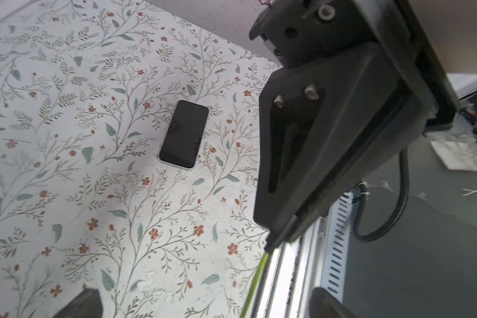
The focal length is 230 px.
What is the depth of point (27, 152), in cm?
38.2
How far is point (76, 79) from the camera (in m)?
0.463
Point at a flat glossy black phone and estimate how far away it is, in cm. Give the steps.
Position in the image: (184, 133)
Edges: (168, 129), (201, 139)
Apparent size = sqrt((201 - 168)**2 + (139 - 129)**2) = 34 px
Physical size ~ 6.5 cm
Distance = focal length * physical size / apparent size = 230 * 6.5 / 34 = 44.0 cm
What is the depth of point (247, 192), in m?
0.422
